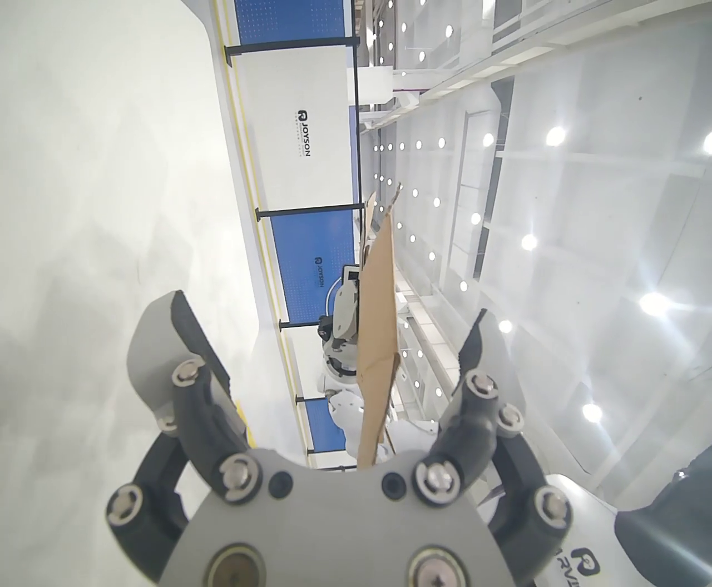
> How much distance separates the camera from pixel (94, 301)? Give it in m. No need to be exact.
0.2
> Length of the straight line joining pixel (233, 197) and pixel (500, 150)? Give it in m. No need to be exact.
5.5
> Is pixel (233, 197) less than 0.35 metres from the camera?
no
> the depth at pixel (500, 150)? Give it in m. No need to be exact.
4.5
